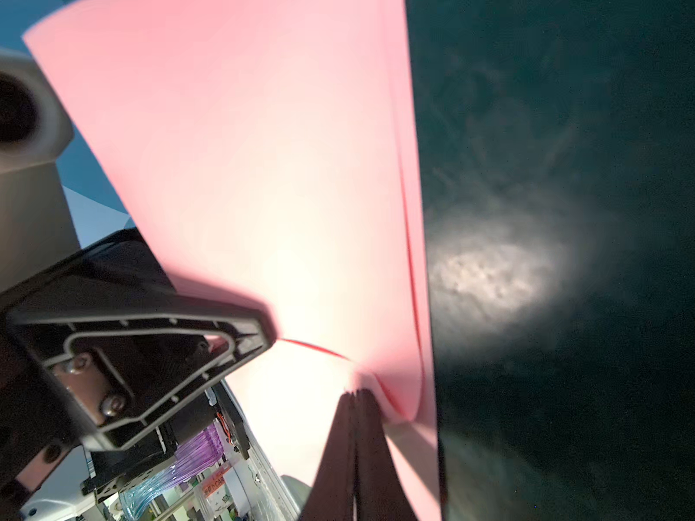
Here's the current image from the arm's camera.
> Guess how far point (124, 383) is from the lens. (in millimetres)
The camera is 107 mm from point (124, 383).
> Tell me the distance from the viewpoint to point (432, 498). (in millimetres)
It's about 87 mm away.
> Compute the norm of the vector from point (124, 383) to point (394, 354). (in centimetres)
I get 9.8 cm.
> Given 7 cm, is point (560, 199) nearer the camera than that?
Yes
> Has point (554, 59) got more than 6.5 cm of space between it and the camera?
No
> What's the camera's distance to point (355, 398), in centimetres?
The depth is 9.0 cm.
